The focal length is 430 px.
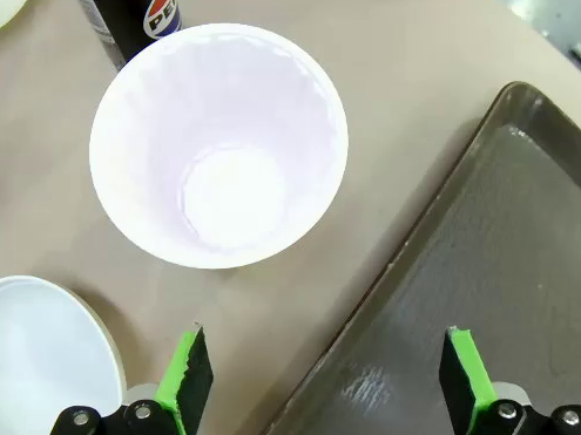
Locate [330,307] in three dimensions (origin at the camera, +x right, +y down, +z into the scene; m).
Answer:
(0.024, 0.054, 0.250)

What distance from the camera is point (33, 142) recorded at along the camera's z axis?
255 millimetres

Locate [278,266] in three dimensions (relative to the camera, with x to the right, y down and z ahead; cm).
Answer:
(-0.7, 2.9, 25.3)

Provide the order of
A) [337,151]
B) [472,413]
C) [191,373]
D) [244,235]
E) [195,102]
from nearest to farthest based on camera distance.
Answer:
[472,413] → [191,373] → [337,151] → [195,102] → [244,235]

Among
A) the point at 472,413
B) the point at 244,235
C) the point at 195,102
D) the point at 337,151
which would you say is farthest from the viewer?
the point at 244,235

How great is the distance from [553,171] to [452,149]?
85mm

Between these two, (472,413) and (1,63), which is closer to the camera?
(472,413)

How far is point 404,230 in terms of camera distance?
261mm

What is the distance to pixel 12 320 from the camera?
0.23 meters

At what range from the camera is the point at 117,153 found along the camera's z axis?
6.57 inches

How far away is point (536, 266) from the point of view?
25.8 centimetres

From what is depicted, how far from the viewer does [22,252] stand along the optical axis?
24.2 cm

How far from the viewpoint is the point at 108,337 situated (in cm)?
21.4

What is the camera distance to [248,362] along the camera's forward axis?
24.2 cm

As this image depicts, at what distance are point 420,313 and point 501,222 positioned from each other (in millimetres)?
85

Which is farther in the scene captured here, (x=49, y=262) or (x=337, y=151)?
(x=49, y=262)

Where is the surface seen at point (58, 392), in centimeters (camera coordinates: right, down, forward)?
(-15.0, 11.0, 22.9)

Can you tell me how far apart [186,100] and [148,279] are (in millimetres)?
111

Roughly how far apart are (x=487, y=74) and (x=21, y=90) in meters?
0.35

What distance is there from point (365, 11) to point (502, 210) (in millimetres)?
175

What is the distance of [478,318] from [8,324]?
307mm

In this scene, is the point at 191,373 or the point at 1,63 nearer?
the point at 191,373

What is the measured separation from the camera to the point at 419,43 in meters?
0.28
